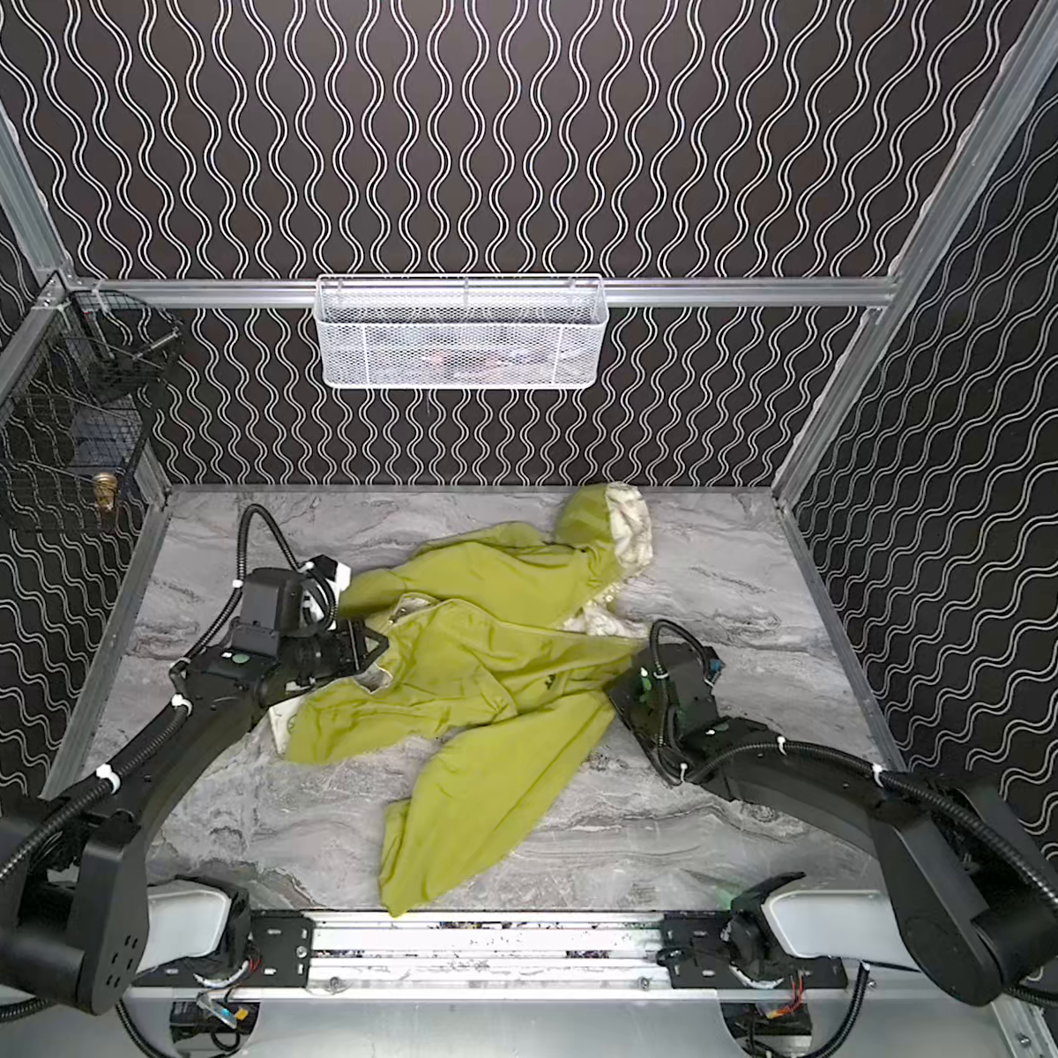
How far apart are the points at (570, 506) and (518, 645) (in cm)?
30.1
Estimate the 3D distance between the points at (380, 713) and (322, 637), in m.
0.234
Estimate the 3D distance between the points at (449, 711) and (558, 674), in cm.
16.7
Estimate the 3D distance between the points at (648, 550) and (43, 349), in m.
0.926
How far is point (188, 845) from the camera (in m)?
0.840
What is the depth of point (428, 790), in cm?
82.1
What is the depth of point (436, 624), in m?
0.936
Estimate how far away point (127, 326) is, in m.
1.009
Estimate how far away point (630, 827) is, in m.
0.851
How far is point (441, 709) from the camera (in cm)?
91.8
